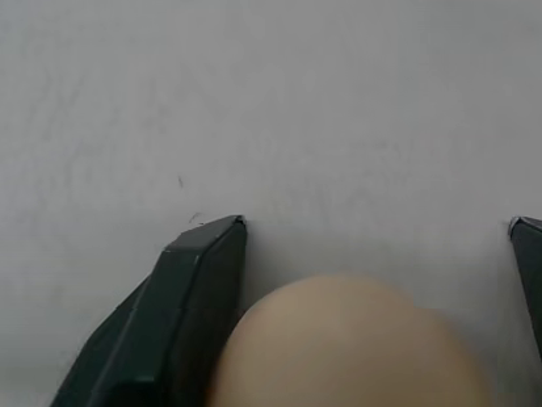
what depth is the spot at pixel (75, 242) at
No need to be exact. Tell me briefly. It's roughly 11 centimetres from the lens.
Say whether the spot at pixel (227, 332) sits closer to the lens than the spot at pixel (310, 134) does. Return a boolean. true
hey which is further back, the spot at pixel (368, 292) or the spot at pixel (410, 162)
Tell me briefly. The spot at pixel (410, 162) is more distant.
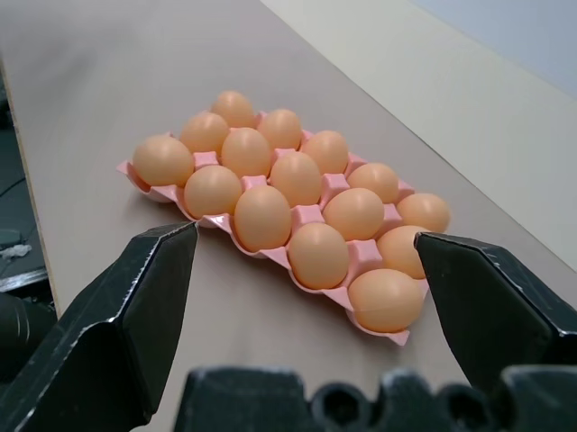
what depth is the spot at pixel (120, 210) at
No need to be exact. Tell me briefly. It's roughly 27 centimetres from the lens.
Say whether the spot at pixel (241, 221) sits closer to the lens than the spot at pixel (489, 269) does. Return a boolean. false
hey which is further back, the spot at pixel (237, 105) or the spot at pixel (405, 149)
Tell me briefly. The spot at pixel (405, 149) is more distant.
